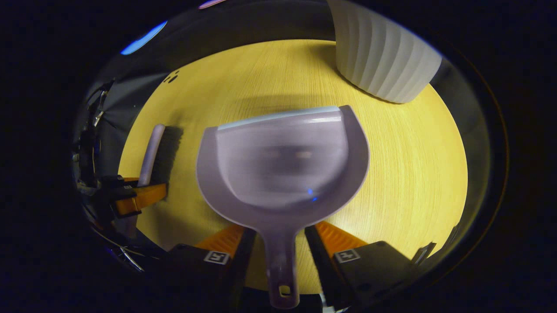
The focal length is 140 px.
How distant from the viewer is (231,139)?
155 mm

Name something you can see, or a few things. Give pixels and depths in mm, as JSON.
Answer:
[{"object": "dustpan", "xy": [282, 165], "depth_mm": 145}]

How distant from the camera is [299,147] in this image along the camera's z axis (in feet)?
0.479

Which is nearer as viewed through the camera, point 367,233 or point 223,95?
point 367,233

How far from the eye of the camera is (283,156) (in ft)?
0.481

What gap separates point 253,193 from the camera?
142 millimetres

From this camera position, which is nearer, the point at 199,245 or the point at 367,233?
the point at 199,245

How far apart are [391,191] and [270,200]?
0.155 meters

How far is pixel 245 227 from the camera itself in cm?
11.3

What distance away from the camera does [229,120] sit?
0.182 m

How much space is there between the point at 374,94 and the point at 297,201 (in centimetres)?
21.7

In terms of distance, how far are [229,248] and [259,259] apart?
0.082m

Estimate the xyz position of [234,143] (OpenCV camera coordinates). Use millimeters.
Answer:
(-50, -17, 154)

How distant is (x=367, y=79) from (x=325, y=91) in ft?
0.240

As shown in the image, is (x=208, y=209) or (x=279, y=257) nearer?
(x=279, y=257)

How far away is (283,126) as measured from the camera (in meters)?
0.149

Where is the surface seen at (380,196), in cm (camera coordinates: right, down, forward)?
(12.6, 5.4, 13.3)

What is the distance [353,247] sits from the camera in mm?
67
